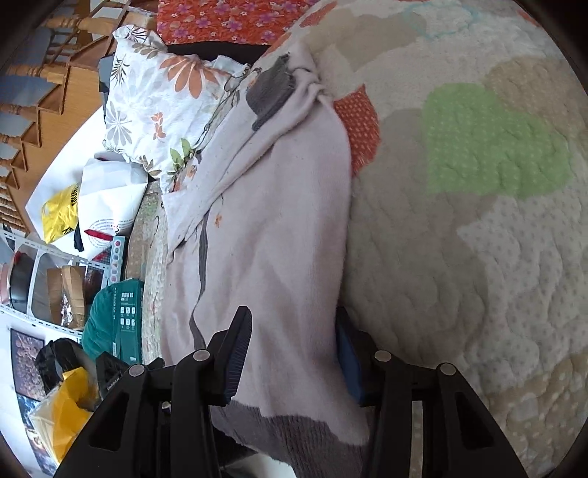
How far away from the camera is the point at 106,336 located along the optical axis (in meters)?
0.619

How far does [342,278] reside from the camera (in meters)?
0.124

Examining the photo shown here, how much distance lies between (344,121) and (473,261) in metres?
0.137

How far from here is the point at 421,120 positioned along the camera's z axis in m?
0.102

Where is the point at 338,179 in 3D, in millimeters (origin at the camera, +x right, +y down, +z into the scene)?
(31, -47, 138)

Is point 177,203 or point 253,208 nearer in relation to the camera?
point 253,208

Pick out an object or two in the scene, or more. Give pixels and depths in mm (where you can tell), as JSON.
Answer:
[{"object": "hem", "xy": [294, 434]}, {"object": "teal box", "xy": [118, 316], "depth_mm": 599}, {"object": "quilt", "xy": [478, 257], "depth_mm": 72}]

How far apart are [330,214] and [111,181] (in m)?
0.934

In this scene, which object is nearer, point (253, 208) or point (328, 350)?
point (328, 350)

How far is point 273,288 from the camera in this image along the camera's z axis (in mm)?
154

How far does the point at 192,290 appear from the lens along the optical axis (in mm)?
282

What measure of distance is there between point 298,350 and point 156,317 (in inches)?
17.65

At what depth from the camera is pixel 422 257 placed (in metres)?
0.092

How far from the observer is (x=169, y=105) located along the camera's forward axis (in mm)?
389

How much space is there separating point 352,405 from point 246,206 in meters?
0.182

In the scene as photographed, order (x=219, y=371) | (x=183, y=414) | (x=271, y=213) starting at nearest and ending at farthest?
(x=183, y=414) → (x=219, y=371) → (x=271, y=213)

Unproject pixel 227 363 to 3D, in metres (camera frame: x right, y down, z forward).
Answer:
(-0.024, 0.042, 0.076)

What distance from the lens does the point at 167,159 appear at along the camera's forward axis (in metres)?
0.522
